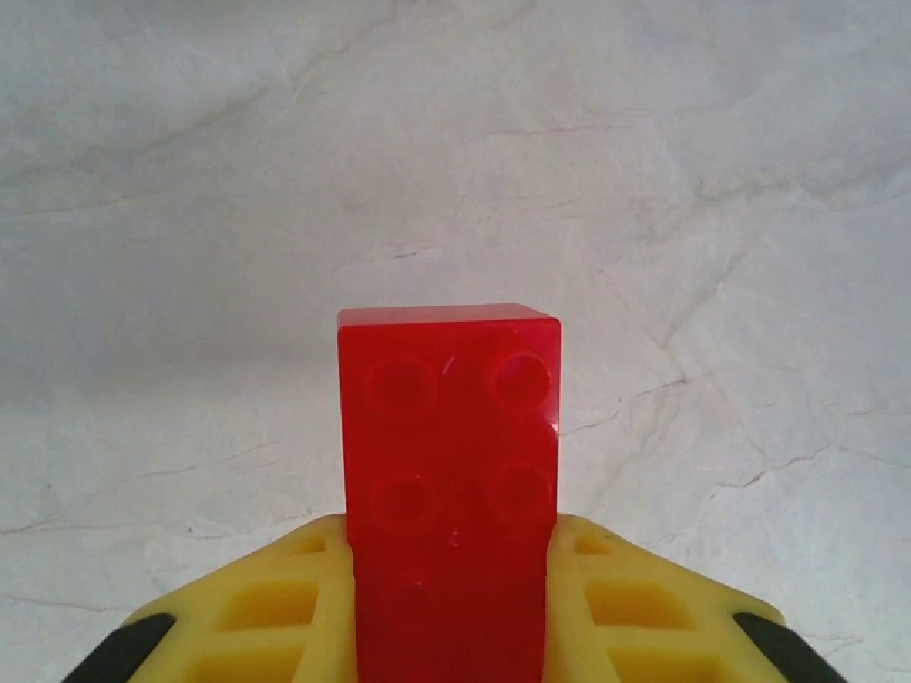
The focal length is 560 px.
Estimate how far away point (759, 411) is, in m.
0.241
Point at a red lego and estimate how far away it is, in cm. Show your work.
Pixel: (450, 387)
Opposite edges: (346, 493), (555, 493)
Apparent span = 555 - 346 = 209 px
Actual span ~ 3.0 cm
Depth = focal length * actual span / apparent span = 560 * 3.0 / 209 = 8.0 cm
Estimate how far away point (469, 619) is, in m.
0.083
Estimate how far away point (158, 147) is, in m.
0.186
